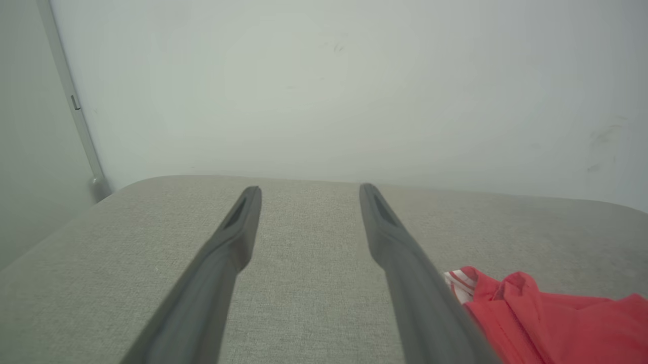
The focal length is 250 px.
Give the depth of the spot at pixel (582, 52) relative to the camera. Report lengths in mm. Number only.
545
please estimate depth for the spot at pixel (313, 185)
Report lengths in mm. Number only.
477
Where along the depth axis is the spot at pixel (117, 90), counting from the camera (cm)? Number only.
60.4
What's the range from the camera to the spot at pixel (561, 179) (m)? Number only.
0.687
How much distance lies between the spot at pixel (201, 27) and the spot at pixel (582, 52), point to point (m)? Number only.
0.872
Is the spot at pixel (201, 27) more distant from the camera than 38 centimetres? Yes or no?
Yes
